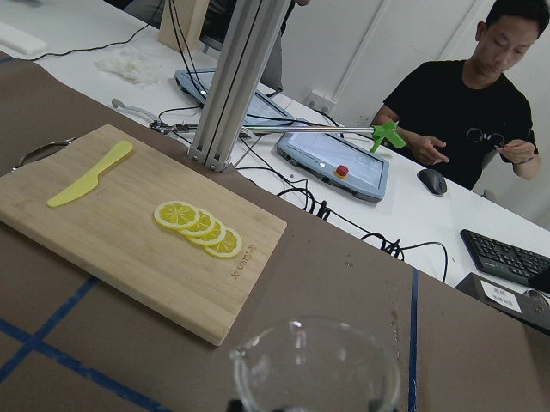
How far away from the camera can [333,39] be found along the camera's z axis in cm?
232.6

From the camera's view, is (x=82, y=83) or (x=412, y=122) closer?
(x=82, y=83)

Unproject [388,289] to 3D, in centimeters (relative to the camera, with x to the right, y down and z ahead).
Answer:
(17.6, 13.3, 61.9)

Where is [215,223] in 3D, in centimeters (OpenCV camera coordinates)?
(-8.3, 2.6, 54.2)

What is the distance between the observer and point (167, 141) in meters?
0.675

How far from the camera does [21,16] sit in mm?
1041

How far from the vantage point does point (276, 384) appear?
249mm

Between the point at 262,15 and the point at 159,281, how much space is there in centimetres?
36.0

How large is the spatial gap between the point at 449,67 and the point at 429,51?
2.730 feet

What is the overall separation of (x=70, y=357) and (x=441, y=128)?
4.807ft

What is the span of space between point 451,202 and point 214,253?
904mm

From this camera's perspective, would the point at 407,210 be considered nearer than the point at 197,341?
No

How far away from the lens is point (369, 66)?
234.8 cm

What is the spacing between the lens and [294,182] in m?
0.935

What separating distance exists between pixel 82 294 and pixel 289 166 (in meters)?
0.639

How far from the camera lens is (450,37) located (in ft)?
7.076

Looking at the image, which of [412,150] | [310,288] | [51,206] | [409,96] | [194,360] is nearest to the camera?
[194,360]

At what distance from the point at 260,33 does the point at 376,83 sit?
202.8 cm

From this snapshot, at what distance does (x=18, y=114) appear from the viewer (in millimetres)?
598

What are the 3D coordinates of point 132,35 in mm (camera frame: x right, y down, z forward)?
(-437, -517, 1212)

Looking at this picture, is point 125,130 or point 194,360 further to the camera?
point 125,130

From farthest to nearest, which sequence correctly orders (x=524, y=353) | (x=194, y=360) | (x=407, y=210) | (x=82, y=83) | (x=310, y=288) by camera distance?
(x=407, y=210) → (x=82, y=83) → (x=524, y=353) → (x=310, y=288) → (x=194, y=360)

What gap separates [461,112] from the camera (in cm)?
146.5
